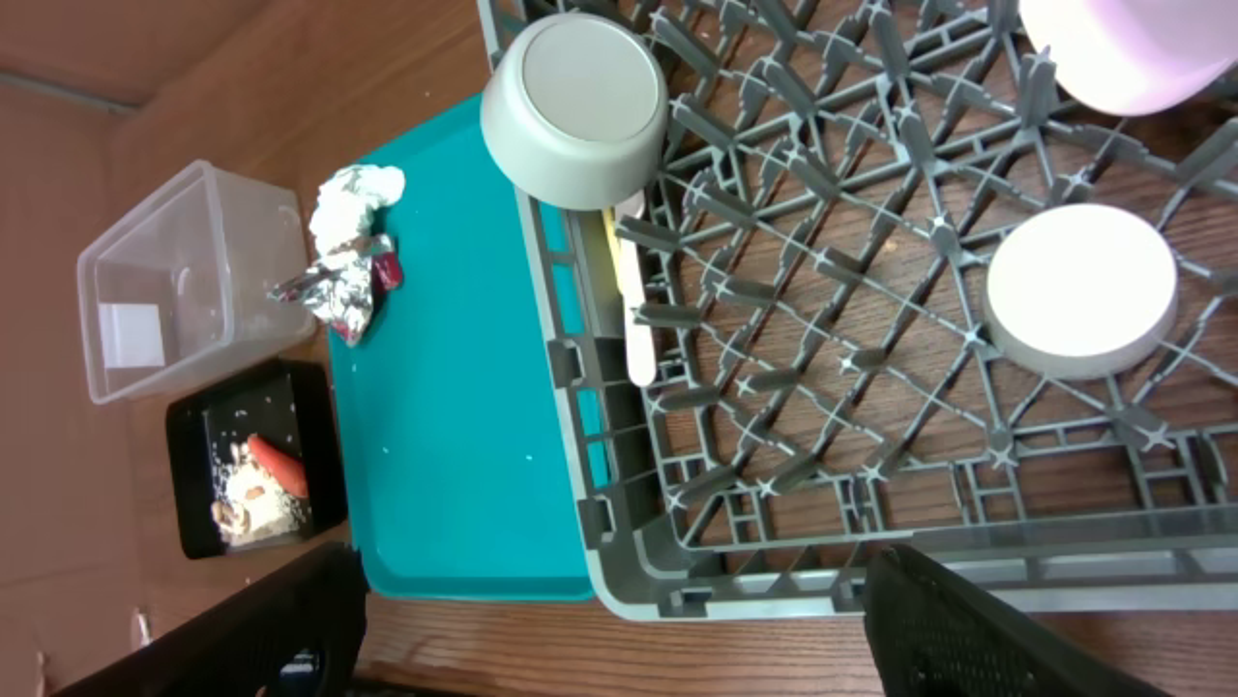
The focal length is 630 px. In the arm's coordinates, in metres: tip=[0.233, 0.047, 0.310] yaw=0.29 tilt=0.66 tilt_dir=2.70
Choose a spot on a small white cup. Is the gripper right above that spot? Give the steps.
Small white cup: pixel (1082, 291)
Where the gripper would land: (884, 400)
Gap right in the image ≈ 0.082 m
Gap up in the image ≈ 0.054 m
Image right, in the arm's axes = (cos(yaw), sin(yaw)) = (cos(0.29), sin(0.29)) = (0.958, 0.286)
Image up, in the arm's axes = (-sin(yaw), cos(yaw)) = (-0.286, 0.958)
Move = gap right * image right + gap up * image up = 0.082 * (0.958, 0.286) + 0.054 * (-0.286, 0.958) = (0.063, 0.075) m
Goal = tip + move = (0.233, 0.047) + (0.063, 0.075) = (0.296, 0.122) m
Length of the move = sqrt(0.063^2 + 0.075^2) = 0.098 m
Lined up (within 0.02 m)? 0.098 >= 0.02, so no
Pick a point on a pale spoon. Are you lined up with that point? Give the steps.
Pale spoon: pixel (629, 312)
Where the gripper would land: (884, 400)
Gap right in the image ≈ -0.151 m
Gap up in the image ≈ 0.053 m
Image right, in the arm's axes = (cos(yaw), sin(yaw)) = (cos(0.29), sin(0.29)) = (0.958, 0.286)
Image up, in the arm's axes = (-sin(yaw), cos(yaw)) = (-0.286, 0.958)
Move = gap right * image right + gap up * image up = -0.151 * (0.958, 0.286) + 0.053 * (-0.286, 0.958) = (-0.160, 0.008) m
Goal = tip + move = (0.233, 0.047) + (-0.160, 0.008) = (0.073, 0.055) m
Length of the move = sqrt((-0.160)^2 + 0.008^2) = 0.160 m
Lined up (within 0.02 m)? 0.160 >= 0.02, so no
